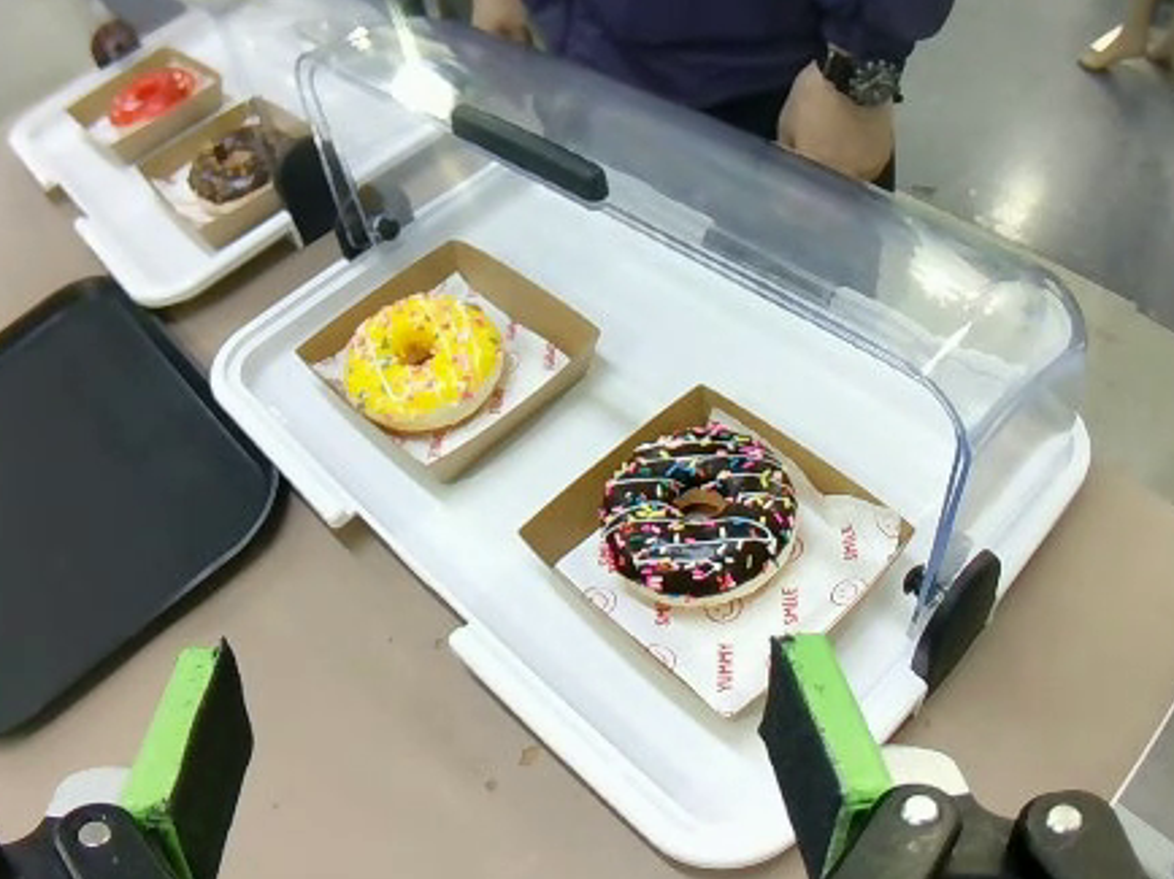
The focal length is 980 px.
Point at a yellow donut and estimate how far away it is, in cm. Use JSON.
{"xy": [423, 361], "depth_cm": 56.6}
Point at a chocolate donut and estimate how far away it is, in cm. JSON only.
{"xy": [701, 509], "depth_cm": 44.3}
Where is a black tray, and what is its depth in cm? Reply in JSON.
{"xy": [63, 488], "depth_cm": 57.9}
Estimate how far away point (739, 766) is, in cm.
39.3
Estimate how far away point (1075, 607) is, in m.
0.418
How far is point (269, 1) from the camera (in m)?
0.621
